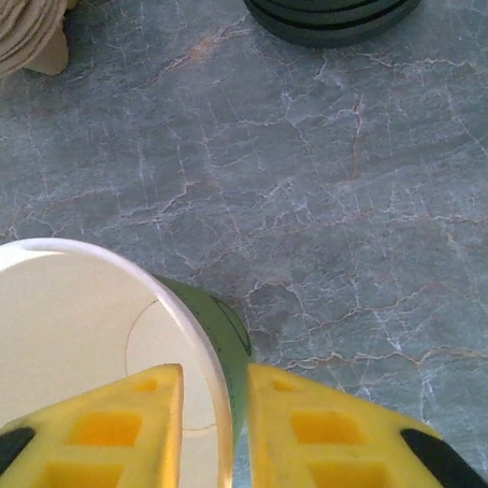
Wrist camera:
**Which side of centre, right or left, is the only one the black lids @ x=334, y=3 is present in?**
right

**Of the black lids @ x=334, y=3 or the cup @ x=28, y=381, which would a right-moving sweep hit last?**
the black lids

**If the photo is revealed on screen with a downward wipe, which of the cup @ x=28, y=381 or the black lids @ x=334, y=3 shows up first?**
the black lids

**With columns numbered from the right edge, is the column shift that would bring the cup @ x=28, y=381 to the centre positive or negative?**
negative

